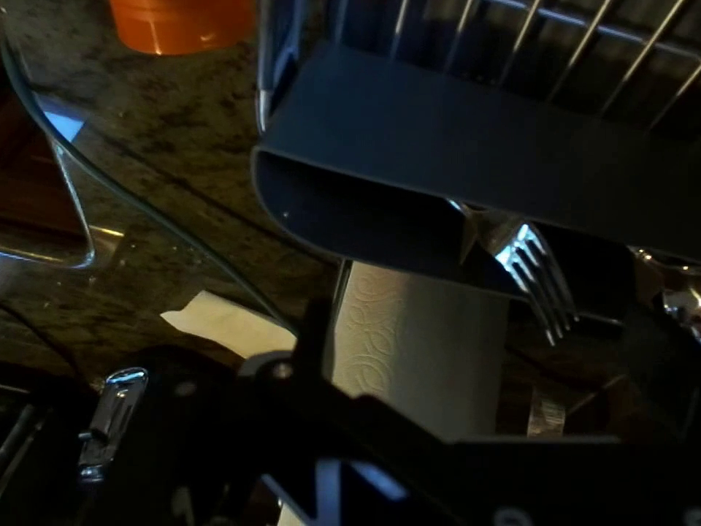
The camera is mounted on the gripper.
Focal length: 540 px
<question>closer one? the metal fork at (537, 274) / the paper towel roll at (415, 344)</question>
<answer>the metal fork</answer>
